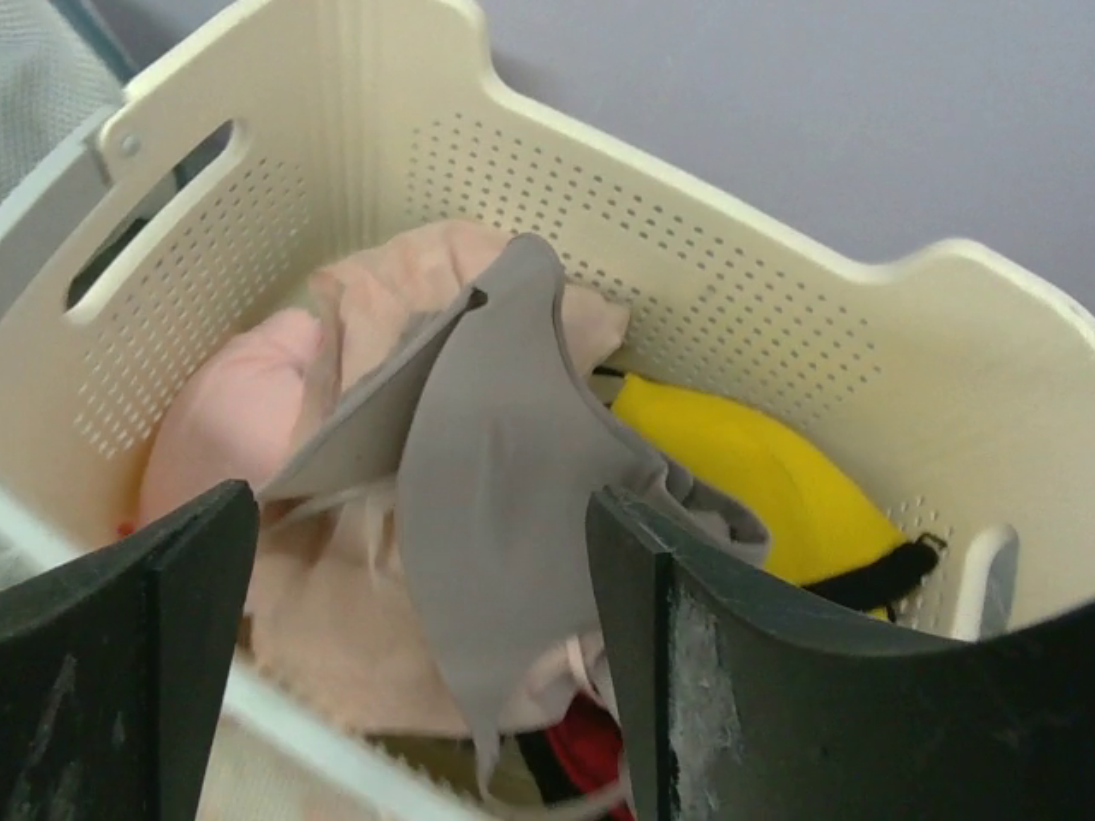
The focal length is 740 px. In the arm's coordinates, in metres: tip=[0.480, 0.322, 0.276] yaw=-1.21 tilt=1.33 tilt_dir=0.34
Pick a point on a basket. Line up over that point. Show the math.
Basket: pixel (947, 375)
Where the gripper would land: (402, 627)
Error right in the picture ≈ 0.226 m
Error up in the picture ≈ 0.102 m
Picture right, in the arm's axes = (cos(yaw), sin(yaw)) = (cos(-1.21), sin(-1.21)) = (0.353, -0.936)
Picture up, in the arm's axes = (-sin(yaw), cos(yaw)) = (0.936, 0.353)
Move = error right × picture right + error up × picture up = 0.226 × (0.353, -0.936) + 0.102 × (0.936, 0.353) = (0.175, -0.176) m
Goal = tip + move = (0.480, 0.322) + (0.175, -0.176) = (0.655, 0.146) m
Distance to move = √(0.175² + (-0.176)²) = 0.248 m
Lined up to begin with (within 0.02 m)? 0.248 ≥ 0.02, so no
